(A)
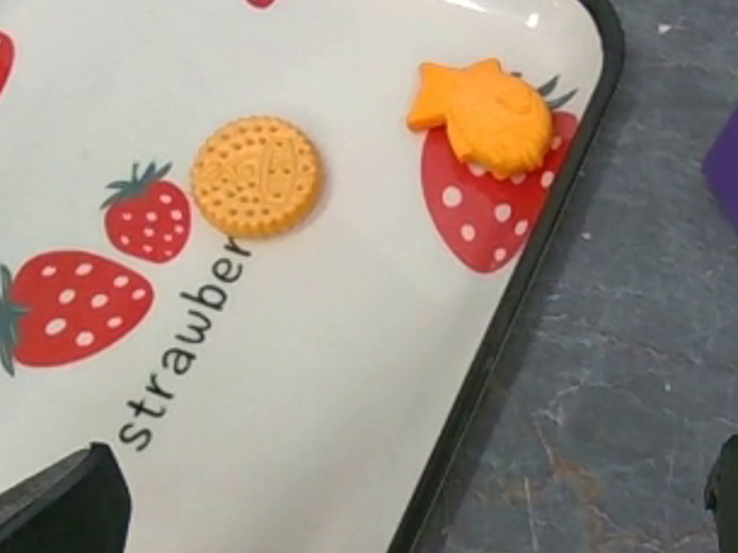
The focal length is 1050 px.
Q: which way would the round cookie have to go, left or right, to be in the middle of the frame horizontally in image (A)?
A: Right
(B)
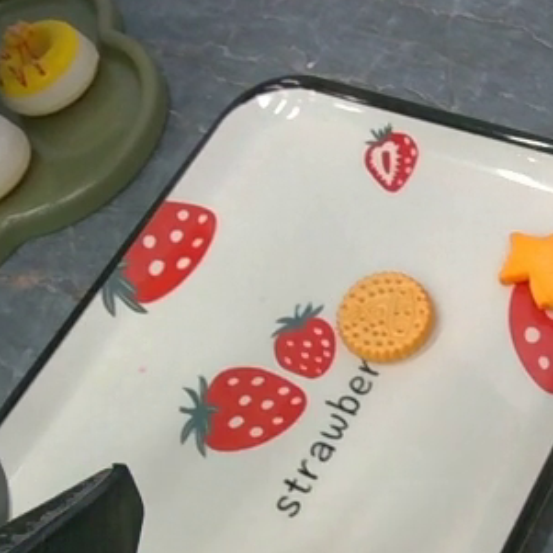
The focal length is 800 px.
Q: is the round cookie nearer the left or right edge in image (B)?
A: Right
